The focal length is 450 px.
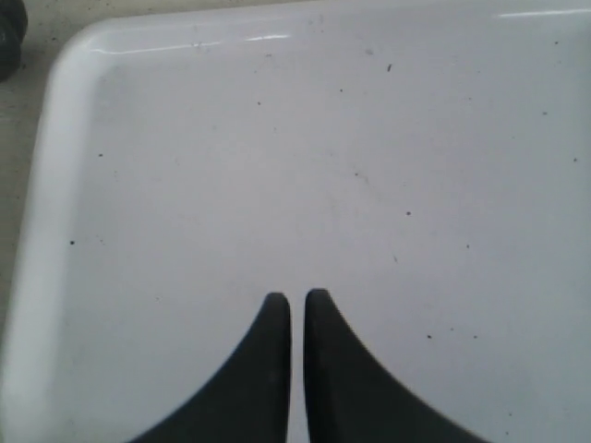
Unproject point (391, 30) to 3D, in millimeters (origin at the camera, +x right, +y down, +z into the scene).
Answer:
(42, -75, 200)

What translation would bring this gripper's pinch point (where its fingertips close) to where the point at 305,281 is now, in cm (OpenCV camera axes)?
(0.3, -0.2, 6.4)

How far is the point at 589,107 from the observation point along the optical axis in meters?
0.176

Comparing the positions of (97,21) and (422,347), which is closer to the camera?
(422,347)

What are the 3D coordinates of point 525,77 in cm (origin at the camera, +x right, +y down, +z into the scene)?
(9.2, -5.0, 18.4)

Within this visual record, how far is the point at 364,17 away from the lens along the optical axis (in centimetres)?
20.3

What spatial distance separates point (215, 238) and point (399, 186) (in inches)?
3.17

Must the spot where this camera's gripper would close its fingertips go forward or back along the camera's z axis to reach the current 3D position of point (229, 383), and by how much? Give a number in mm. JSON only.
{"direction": "back", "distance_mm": 44}

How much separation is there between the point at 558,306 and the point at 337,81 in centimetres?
12.3

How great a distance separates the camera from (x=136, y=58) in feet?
0.738

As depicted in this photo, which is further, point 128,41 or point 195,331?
point 128,41

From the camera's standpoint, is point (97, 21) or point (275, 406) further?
point (97, 21)

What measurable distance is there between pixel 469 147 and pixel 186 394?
15.0 centimetres

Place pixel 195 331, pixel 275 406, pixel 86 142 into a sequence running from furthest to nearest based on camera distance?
pixel 86 142
pixel 195 331
pixel 275 406

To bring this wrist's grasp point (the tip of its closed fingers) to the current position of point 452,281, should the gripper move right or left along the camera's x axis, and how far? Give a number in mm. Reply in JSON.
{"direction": "right", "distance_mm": 58}

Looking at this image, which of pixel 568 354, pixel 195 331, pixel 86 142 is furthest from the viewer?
pixel 86 142

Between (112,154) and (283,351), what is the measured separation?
0.534 ft

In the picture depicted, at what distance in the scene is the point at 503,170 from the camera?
178 mm

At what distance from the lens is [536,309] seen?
165mm

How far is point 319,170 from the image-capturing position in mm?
195

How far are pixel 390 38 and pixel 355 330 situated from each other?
12.5 cm

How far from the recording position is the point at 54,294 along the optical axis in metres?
0.206

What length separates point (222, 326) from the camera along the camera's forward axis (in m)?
0.187

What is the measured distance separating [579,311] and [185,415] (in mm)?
150

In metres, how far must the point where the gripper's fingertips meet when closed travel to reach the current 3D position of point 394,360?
0.067

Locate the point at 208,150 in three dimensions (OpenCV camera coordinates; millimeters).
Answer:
(-39, -24, 207)

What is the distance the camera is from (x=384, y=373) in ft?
0.262
